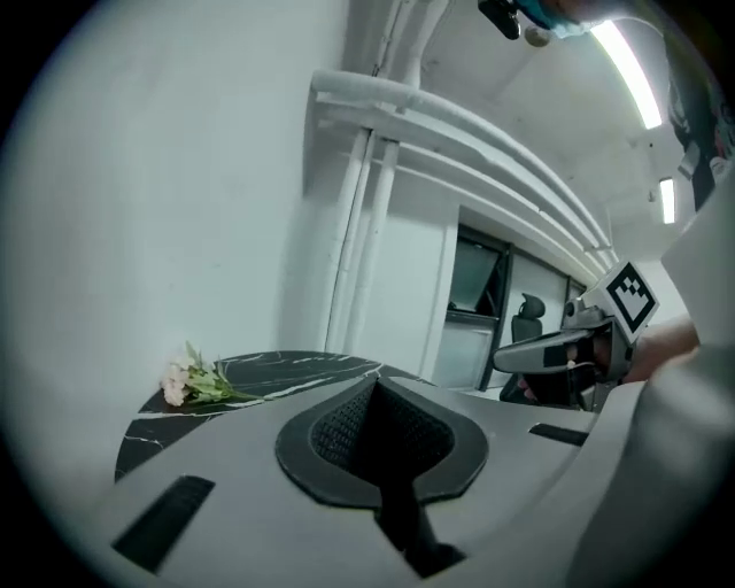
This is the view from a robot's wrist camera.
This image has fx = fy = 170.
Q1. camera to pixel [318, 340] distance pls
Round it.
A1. 85 centimetres from the camera.

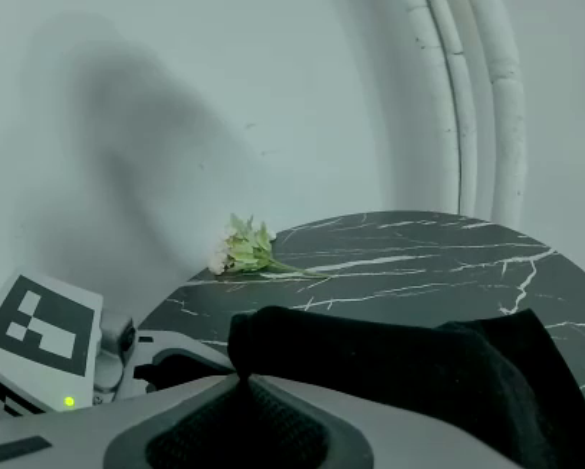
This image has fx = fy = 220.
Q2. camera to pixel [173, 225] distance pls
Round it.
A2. 44 centimetres from the camera.

